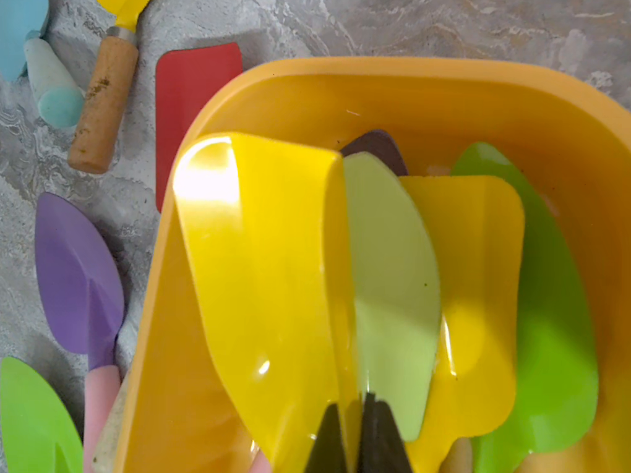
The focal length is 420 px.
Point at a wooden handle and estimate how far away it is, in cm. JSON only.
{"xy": [93, 144], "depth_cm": 24.7}
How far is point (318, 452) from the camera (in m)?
0.076
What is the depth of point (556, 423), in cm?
13.3
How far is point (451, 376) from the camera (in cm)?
13.5
